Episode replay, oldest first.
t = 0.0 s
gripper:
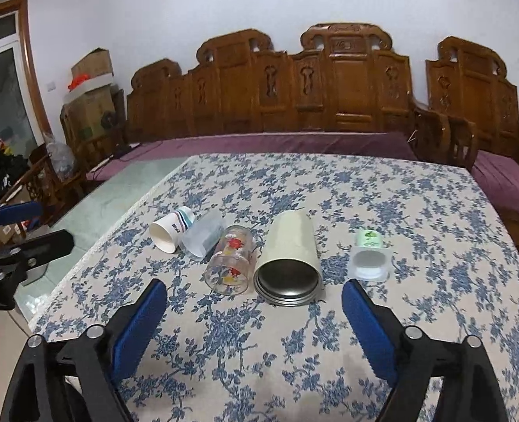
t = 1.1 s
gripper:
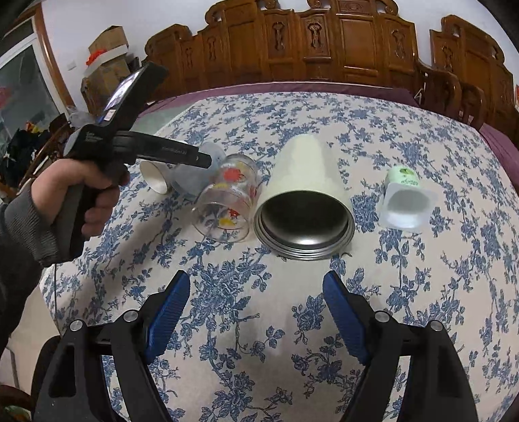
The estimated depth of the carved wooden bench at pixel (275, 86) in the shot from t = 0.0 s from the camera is 128 centimeters.
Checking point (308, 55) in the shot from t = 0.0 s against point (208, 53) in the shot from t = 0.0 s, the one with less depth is point (308, 55) in the shot from t = 0.0 s.
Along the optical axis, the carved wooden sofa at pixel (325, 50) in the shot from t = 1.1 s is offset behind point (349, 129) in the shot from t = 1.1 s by 50 centimeters.
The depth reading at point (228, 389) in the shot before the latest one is 23 centimeters.
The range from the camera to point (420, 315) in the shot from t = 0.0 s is 26 centimeters.
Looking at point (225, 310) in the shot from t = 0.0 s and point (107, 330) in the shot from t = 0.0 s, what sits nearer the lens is point (107, 330) in the shot from t = 0.0 s.
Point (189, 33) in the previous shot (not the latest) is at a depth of 129 centimeters.
